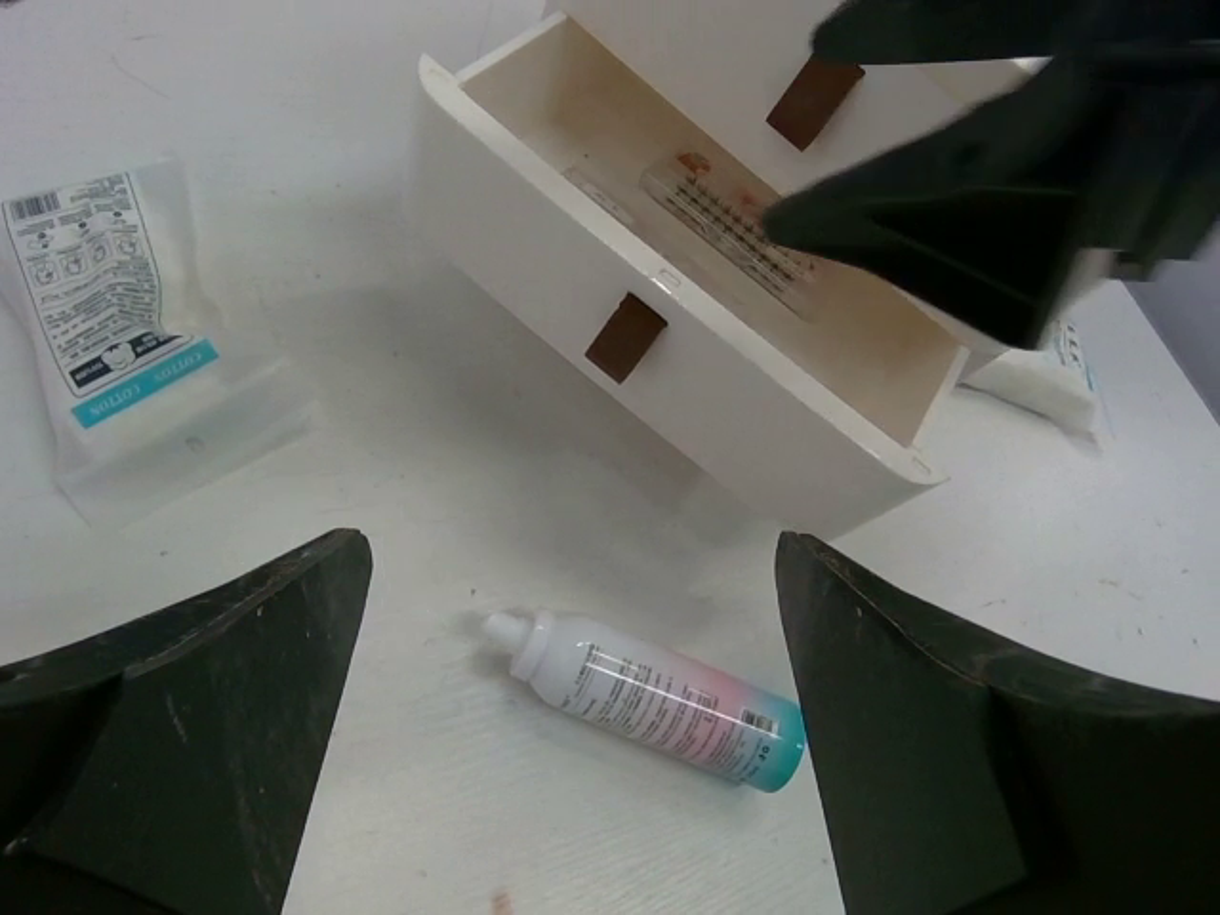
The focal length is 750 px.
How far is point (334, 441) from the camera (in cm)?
37.5
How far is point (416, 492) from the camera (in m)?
0.378
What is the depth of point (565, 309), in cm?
31.9
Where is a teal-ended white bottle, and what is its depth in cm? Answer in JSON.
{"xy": [671, 704], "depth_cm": 33.2}
